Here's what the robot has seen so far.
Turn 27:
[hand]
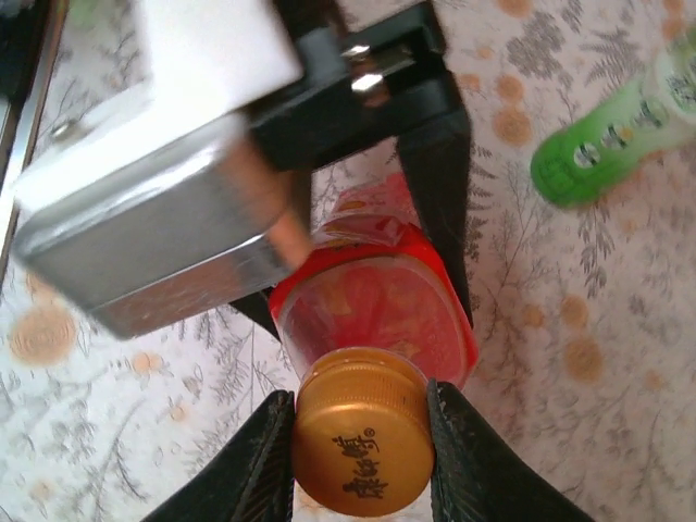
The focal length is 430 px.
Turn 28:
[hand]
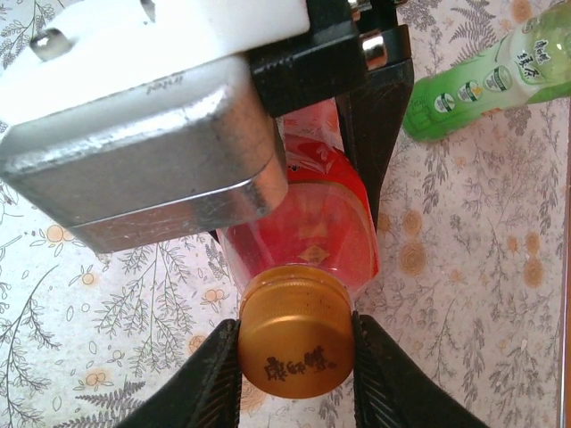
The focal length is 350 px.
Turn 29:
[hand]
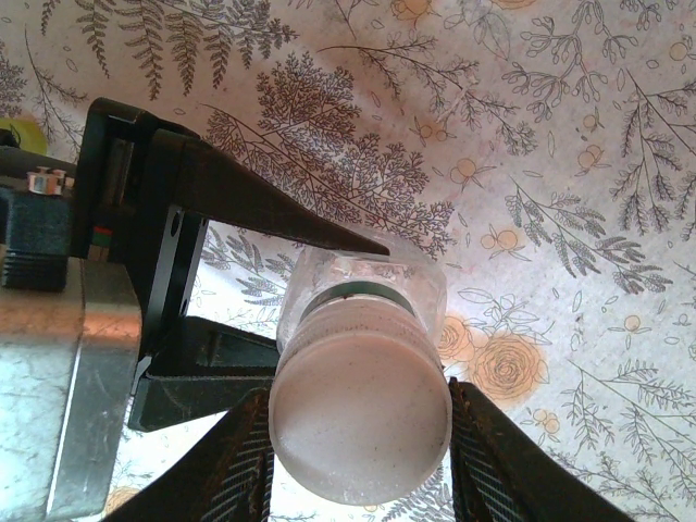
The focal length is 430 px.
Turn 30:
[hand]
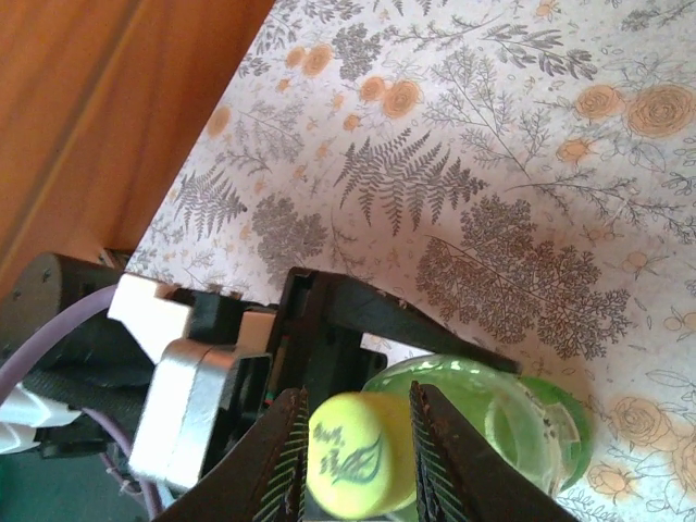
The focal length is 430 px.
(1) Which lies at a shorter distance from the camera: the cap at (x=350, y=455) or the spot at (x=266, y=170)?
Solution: the cap at (x=350, y=455)
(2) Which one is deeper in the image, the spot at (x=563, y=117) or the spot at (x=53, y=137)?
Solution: the spot at (x=53, y=137)
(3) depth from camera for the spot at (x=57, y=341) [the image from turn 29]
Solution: about 0.066 metres
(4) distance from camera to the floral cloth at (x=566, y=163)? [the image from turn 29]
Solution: about 0.233 metres
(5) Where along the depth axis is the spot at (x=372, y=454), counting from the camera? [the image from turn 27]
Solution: about 0.086 metres
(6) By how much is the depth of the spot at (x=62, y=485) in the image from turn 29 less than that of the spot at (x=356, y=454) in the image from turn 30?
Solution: 0.032 metres
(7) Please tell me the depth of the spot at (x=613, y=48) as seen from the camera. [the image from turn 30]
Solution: about 0.310 metres
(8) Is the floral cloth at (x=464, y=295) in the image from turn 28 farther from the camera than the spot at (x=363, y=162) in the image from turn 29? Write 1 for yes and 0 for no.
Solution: 1
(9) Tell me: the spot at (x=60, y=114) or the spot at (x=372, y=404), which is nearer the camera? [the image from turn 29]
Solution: the spot at (x=372, y=404)
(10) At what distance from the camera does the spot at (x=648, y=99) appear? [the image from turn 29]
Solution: about 0.226 metres
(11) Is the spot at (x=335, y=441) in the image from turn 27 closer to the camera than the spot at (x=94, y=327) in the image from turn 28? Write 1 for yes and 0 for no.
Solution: 1
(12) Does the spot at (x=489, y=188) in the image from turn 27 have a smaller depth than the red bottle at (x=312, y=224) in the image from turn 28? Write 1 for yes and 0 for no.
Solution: 0
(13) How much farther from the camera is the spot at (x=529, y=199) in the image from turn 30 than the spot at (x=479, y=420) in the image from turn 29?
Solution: 0.244 metres
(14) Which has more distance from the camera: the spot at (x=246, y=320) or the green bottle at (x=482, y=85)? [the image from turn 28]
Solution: the green bottle at (x=482, y=85)
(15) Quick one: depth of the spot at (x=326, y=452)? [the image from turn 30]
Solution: about 0.107 metres
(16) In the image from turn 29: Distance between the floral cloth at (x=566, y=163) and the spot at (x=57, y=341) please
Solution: about 0.245 metres
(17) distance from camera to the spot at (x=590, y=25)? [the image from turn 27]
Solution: about 0.438 metres
